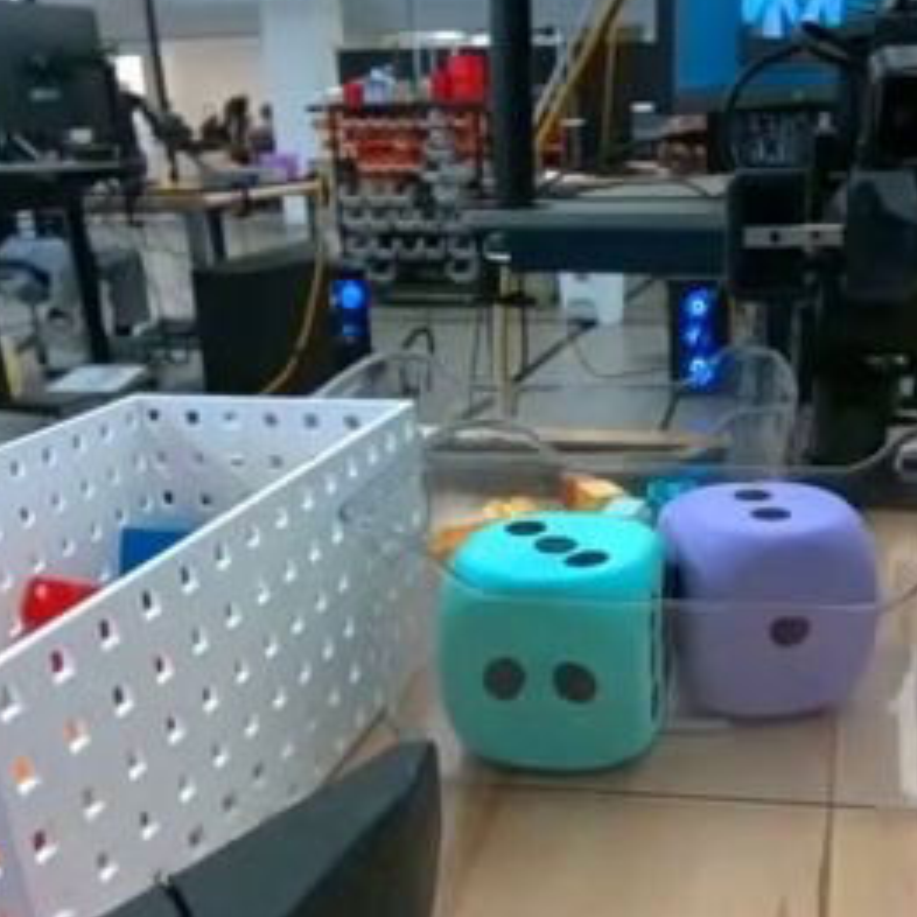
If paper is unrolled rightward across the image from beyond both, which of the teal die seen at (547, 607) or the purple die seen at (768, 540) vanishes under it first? the teal die
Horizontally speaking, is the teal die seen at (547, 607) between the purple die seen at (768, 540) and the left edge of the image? yes
